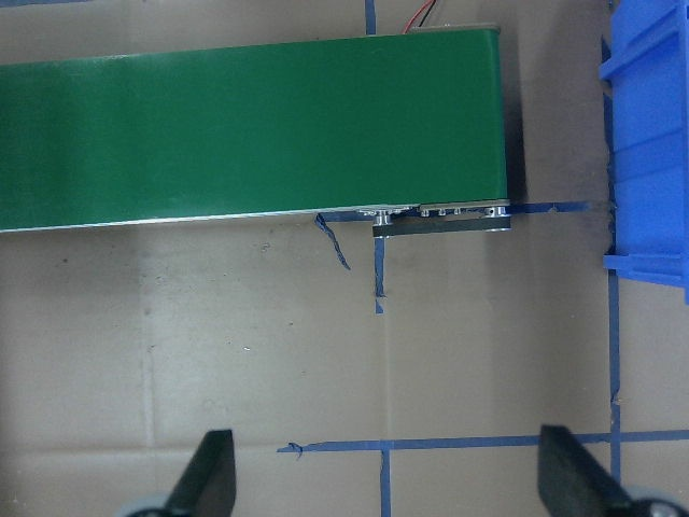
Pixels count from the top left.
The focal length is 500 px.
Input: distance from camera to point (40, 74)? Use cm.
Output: 44.7 cm.
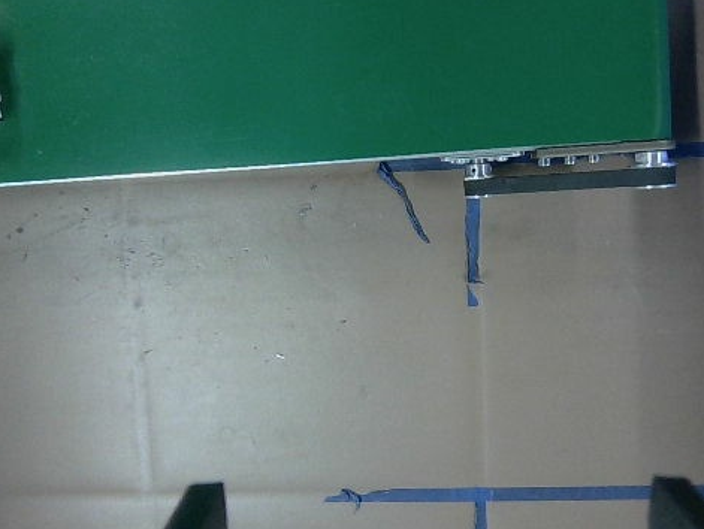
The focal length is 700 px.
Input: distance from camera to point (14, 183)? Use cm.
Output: 43.8 cm.
